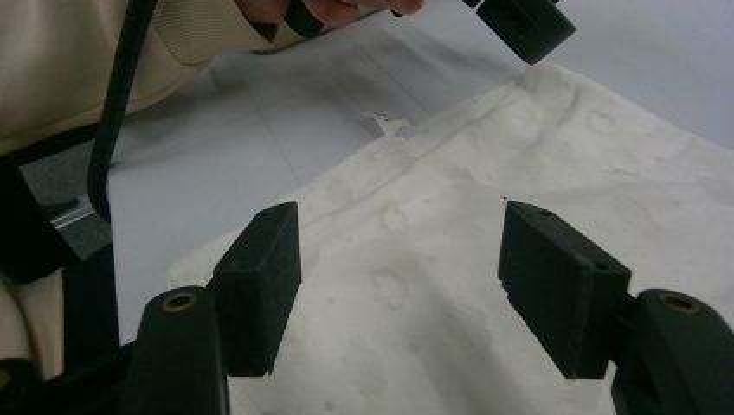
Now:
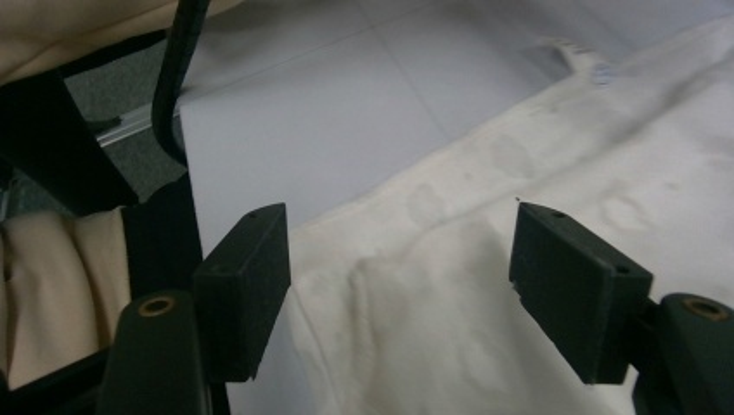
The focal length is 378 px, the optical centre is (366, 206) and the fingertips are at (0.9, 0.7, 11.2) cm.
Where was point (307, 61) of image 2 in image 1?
[210, 137]
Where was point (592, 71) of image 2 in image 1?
[396, 132]
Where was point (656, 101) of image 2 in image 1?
[431, 148]
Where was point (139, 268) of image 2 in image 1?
[74, 317]
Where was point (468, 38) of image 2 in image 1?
[323, 114]
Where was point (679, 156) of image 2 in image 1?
[436, 182]
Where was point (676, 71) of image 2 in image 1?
[449, 128]
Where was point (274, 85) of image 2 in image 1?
[184, 156]
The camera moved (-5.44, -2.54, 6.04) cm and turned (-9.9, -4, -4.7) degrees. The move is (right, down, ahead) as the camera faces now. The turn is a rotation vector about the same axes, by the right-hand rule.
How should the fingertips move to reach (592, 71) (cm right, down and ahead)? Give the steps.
Match in image 1: (396, 132)
Lens distortion: small
With the camera's turn undone = (396, 132) rotated by (9.9, 4, 4.7) degrees = (434, 64)
Disparity in x = 434 − 592 = -158 px
Pixels from centre = 434 − 366 = 68 px
Depth = (focal length × move right − pixels from centre × move ahead) / disparity = (378 × (-5.44) − 68 × 6.04) / (-158) = (-2056.32 − 410.72) / (-158) = -2467.04 / (-158) = 15.6 cm
Right of the camera ≈ 9.5 cm
Down from the camera ≈ -5.6 cm
From the fingertips = (right, down, depth) − fingertips = (9.5, -5.6, 15.6) − (0.9, 0.7, 11.2) = (8.6, -6.3, 4.4) cm
Between the fingers? no
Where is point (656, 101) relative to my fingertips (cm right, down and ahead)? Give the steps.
Match in image 1: (431, 148)
Lens distortion: small
With the camera's turn undone = (431, 148) rotated by (9.9, 4, 4.7) degrees = (470, 84)
Disparity in x = 470 − 656 = -186 px
Pixels from centre = 470 − 366 = 104 px
Depth = (focal length × move right − pixels from centre × move ahead) / disparity = (378 × (-5.44) − 104 × 6.04) / (-186) = (-2056.32 − 628.16) / (-186) = -2684.48 / (-186) = 14.4 cm
Right of the camera ≈ 11.2 cm
Down from the camera ≈ -4.1 cm
From the fingertips = (right, down, depth) − fingertips = (11.2, -4.1, 14.4) − (0.9, 0.7, 11.2) = (10.3, -4.8, 3.2) cm
Between the fingers? no
